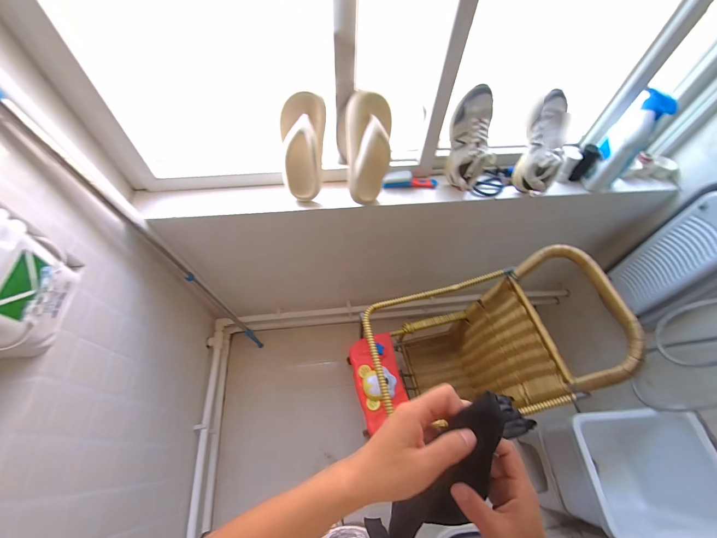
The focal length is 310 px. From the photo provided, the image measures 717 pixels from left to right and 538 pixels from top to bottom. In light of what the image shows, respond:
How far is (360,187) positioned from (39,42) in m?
0.634

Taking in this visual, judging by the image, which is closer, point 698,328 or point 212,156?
point 212,156

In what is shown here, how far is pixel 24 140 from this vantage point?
53.3 centimetres

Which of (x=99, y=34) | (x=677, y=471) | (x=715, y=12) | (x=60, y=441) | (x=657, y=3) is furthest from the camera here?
(x=677, y=471)

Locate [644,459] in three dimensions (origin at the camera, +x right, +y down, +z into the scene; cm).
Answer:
(94.2, 62.8, 101.5)

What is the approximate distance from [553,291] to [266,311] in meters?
1.286

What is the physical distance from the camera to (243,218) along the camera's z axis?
111.8cm

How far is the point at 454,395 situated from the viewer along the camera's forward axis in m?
0.272

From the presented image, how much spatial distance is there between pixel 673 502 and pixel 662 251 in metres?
0.782

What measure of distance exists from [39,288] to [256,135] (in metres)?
0.598

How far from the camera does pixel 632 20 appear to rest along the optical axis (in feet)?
2.559

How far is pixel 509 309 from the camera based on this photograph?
0.877 meters

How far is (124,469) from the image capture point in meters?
0.724

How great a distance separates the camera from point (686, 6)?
67.1cm

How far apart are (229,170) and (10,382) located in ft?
2.095

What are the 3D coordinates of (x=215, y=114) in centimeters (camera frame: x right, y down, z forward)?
(-37.7, -40.7, 81.2)

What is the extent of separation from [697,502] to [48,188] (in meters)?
1.832

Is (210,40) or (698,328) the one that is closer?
(210,40)

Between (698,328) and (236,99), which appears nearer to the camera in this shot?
(236,99)

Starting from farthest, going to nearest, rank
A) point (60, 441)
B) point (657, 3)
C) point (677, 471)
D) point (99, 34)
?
1. point (677, 471)
2. point (657, 3)
3. point (99, 34)
4. point (60, 441)

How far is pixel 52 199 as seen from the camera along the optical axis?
0.575 meters

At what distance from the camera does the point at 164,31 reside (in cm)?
70.6

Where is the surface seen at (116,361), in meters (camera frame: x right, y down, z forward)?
(-0.558, 0.214, 0.711)
